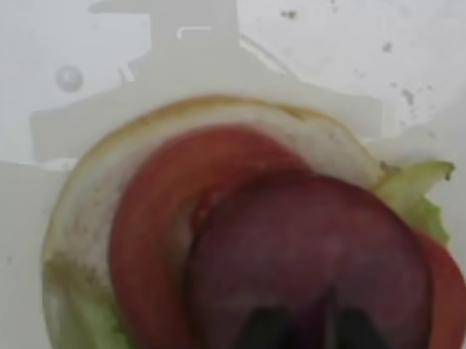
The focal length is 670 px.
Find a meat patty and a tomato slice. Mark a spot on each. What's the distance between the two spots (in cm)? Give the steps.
Meat patty: at (306, 255), depth: about 14.6 cm
Tomato slice: at (149, 221), depth: about 15.0 cm
Gap in the image plane: about 3.6 cm
Depth gap = 15.0 - 14.6 = 0.4 cm
Straight-line distance = sqrt(gap in the image plane^2 + depth gap^2) = sqrt(3.6^2 + 0.4^2) = 3.6 cm
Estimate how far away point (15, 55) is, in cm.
16.0
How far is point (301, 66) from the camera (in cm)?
17.1
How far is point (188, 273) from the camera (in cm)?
14.8
